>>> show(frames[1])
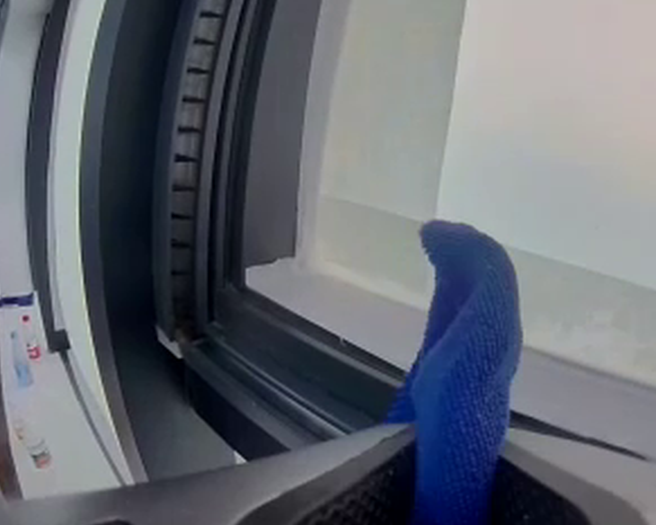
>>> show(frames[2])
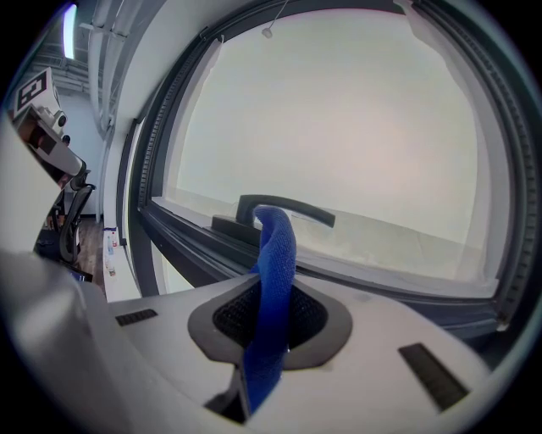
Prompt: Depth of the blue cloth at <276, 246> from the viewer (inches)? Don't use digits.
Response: four inches

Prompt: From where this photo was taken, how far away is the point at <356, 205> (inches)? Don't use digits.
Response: five inches

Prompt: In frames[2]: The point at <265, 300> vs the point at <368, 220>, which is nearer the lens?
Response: the point at <265, 300>

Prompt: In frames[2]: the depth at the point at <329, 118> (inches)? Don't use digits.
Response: six inches

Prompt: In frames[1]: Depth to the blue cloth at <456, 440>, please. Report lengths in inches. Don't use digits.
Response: three inches

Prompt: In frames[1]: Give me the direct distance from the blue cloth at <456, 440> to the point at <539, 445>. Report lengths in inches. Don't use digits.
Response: one inch

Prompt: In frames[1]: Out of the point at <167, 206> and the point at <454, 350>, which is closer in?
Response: the point at <454, 350>

